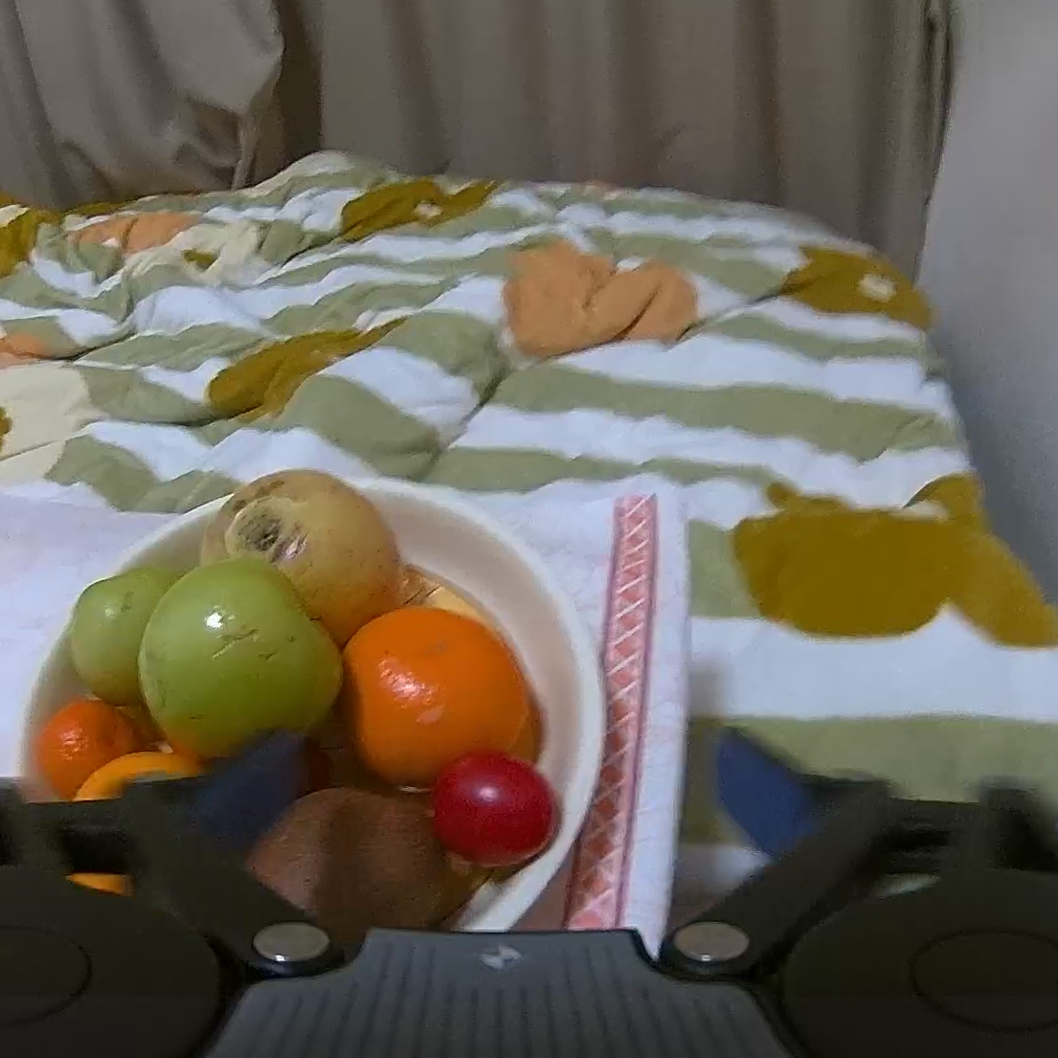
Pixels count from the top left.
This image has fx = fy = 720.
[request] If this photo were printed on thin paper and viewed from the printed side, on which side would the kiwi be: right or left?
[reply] left
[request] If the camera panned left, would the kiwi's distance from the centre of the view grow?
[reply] no
